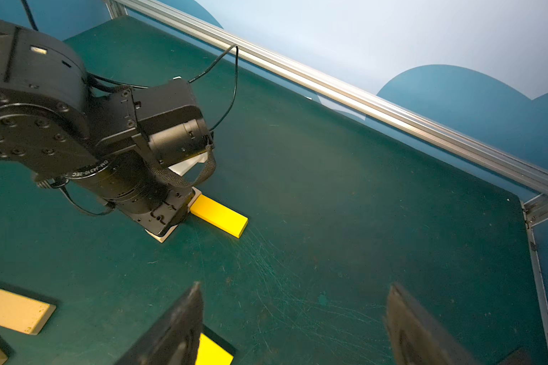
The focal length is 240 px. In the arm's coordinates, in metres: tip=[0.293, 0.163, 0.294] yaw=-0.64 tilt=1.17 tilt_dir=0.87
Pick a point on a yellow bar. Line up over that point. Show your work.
Yellow bar: pixel (206, 207)
Spot straight below the gripper: (258, 363)
Gap right in the picture ≈ -0.107 m
Gap up in the picture ≈ 0.194 m
Picture right, in the arm's axes = (cos(yaw), sin(yaw)) = (cos(-0.64), sin(-0.64)) = (0.802, -0.597)
Picture up, in the arm's axes = (-sin(yaw), cos(yaw)) = (0.597, 0.802)
Move = gap right * picture right + gap up * picture up = -0.107 * (0.802, -0.597) + 0.194 * (0.597, 0.802) = (0.030, 0.219) m
Target = tip + move = (0.293, 0.163) + (0.030, 0.219) = (0.323, 0.382) m
Length of the move = sqrt(0.030^2 + 0.219^2) = 0.221 m
Lined up to begin with (within 0.02 m)? 0.221 >= 0.02, so no
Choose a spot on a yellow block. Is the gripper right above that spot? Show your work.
Yellow block: pixel (8, 316)
Spot straight below the gripper: (258, 363)
Gap right in the picture ≈ -0.302 m
Gap up in the picture ≈ 0.036 m
Picture right, in the arm's axes = (cos(yaw), sin(yaw)) = (cos(-0.64), sin(-0.64)) = (0.802, -0.597)
Picture up, in the arm's axes = (-sin(yaw), cos(yaw)) = (0.597, 0.802)
Move = gap right * picture right + gap up * picture up = -0.302 * (0.802, -0.597) + 0.036 * (0.597, 0.802) = (-0.221, 0.209) m
Target = tip + move = (0.293, 0.163) + (-0.221, 0.209) = (0.072, 0.372) m
Length of the move = sqrt((-0.221)^2 + 0.209^2) = 0.304 m
Lined up (within 0.02 m)? 0.304 >= 0.02, so no
